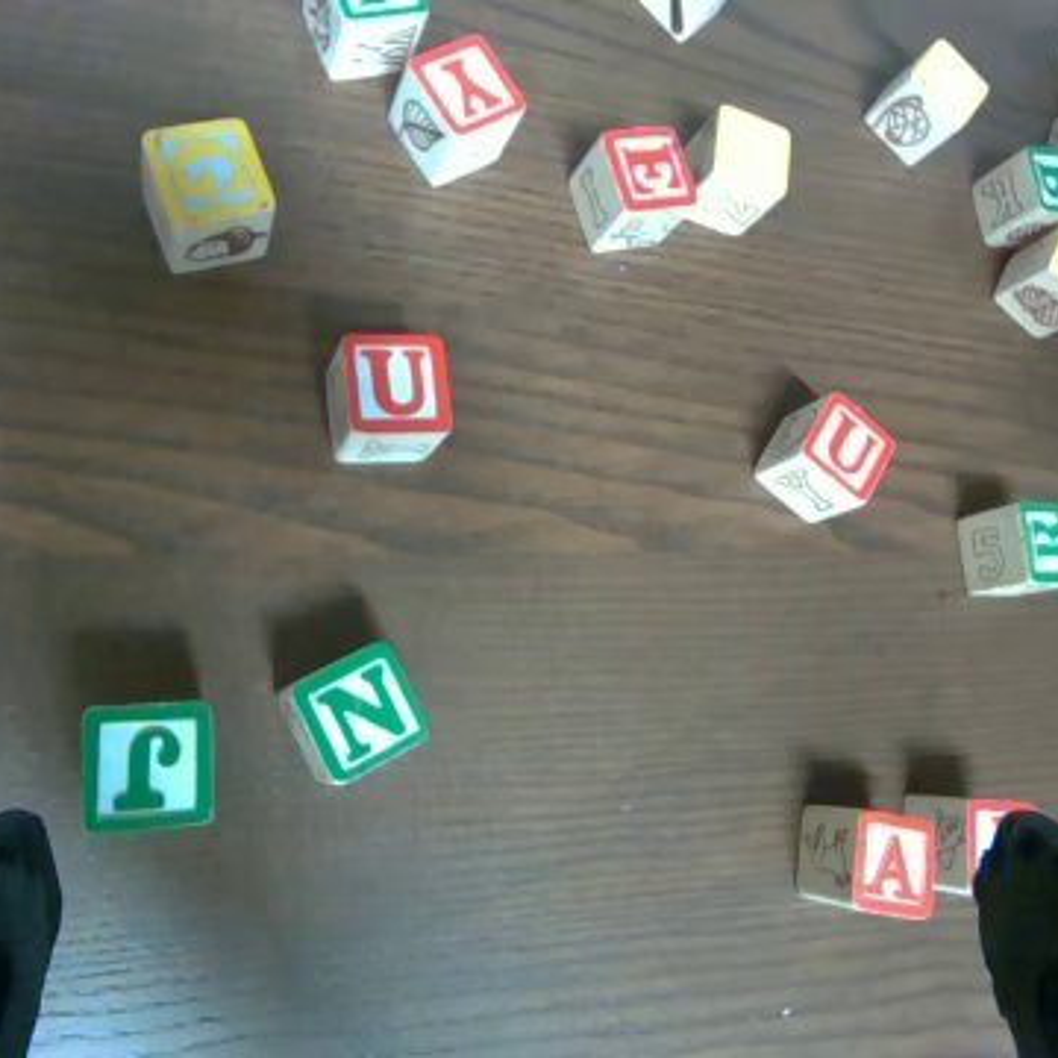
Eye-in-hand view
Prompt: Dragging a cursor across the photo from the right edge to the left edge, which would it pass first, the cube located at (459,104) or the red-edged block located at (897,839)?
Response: the red-edged block

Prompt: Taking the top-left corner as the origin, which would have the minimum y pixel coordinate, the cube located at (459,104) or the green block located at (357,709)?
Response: the cube

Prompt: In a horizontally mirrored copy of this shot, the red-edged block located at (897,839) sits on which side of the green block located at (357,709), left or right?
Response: left

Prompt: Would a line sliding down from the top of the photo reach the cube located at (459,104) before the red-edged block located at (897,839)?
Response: yes

